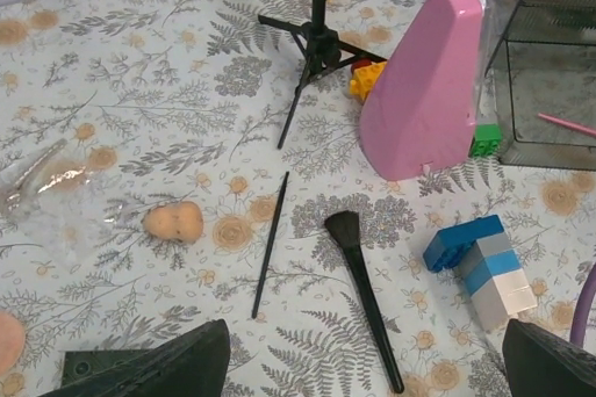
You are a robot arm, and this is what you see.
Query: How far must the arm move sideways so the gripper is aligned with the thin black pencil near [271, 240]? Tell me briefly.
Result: About 3.9 in to the left.
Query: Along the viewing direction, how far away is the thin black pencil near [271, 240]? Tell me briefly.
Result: 20.0 in.
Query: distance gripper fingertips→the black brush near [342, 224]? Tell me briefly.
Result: Close to 14.4 in.
